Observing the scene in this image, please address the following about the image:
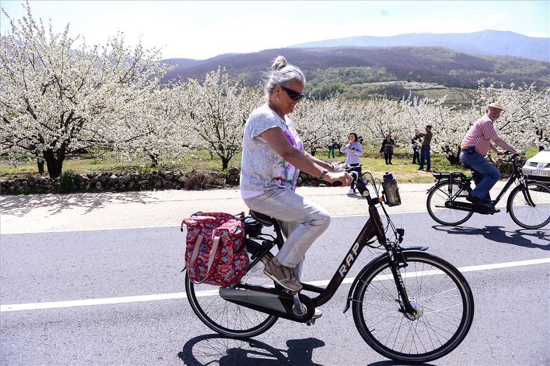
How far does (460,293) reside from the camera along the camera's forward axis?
2996 millimetres

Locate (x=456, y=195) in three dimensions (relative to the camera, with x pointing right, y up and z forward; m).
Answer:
(3.33, -0.22, 7.14)

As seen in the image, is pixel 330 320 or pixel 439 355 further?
pixel 330 320

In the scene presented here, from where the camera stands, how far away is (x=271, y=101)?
9.71 ft

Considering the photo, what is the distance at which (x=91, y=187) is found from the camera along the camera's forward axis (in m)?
10.0

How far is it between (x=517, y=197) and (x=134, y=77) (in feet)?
37.2

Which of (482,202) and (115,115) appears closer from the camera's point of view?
(482,202)

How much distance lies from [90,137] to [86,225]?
19.1 ft

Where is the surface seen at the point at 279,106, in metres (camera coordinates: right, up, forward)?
(0.04, 0.59, 2.96)

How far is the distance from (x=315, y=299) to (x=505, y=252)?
384 cm

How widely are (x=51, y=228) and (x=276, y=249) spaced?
5173mm

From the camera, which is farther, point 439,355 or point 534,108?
point 534,108

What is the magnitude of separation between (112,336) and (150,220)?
13.3ft

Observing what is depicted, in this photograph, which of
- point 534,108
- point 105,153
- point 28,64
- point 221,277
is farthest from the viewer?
point 534,108

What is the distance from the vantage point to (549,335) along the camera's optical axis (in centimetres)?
339

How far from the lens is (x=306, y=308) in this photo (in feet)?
10.4

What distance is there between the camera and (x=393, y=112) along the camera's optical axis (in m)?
33.8

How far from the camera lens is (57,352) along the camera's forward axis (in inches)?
123

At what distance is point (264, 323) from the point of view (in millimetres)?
3385

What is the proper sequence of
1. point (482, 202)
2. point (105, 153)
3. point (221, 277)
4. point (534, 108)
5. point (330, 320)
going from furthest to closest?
1. point (534, 108)
2. point (105, 153)
3. point (482, 202)
4. point (330, 320)
5. point (221, 277)

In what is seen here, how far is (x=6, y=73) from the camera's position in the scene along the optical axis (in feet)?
35.2

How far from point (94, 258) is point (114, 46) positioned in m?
9.41

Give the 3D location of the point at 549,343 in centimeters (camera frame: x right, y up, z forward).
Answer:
(232, -135, 328)
